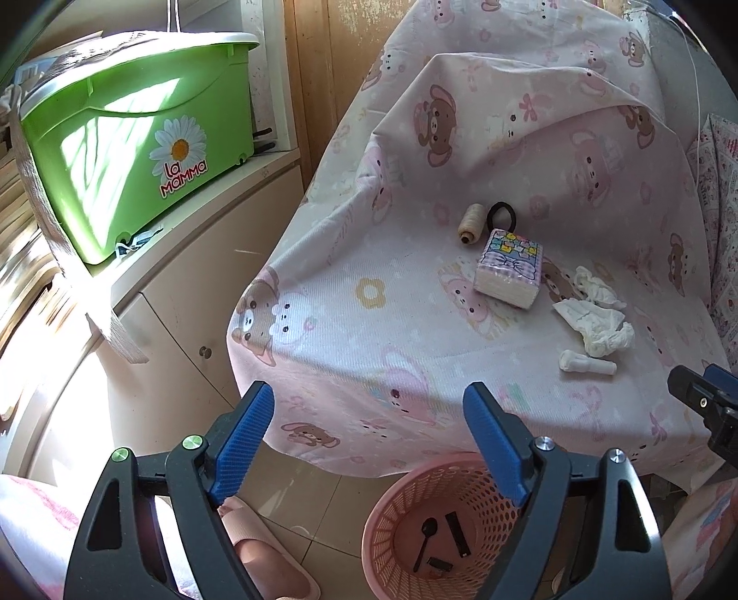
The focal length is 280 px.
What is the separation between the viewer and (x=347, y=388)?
18.3 centimetres

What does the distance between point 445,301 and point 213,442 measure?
188 mm

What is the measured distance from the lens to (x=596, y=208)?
0.227 meters

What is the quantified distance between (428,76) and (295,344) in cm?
31.0

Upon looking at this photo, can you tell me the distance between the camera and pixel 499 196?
27.3cm

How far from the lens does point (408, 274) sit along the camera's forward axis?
9.47 inches

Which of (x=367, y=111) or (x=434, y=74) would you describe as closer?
(x=434, y=74)

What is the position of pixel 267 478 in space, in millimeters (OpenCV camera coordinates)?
(-206, 353, 484)

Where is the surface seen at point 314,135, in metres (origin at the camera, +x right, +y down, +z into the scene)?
(-0.142, -0.462, 0.649)

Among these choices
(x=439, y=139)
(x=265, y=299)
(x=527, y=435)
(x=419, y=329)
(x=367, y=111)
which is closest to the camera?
(x=527, y=435)

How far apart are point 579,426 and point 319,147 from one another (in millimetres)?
790

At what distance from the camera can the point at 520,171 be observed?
24.9 centimetres

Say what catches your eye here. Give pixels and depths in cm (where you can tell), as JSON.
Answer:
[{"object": "black hair tie", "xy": [502, 214]}, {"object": "pink slipper", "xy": [246, 526], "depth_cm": 36.1}, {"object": "thread spool", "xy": [471, 223]}, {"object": "green box", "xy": [134, 153]}, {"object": "white cabinet", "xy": [184, 295], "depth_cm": 35.7}, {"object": "pink mesh basket", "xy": [392, 503]}]

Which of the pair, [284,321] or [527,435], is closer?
[527,435]

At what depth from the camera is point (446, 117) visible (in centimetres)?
25.8

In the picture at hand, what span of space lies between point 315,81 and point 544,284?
0.696 meters

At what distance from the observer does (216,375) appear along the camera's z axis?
45.3 cm

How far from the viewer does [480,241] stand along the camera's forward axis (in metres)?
0.276
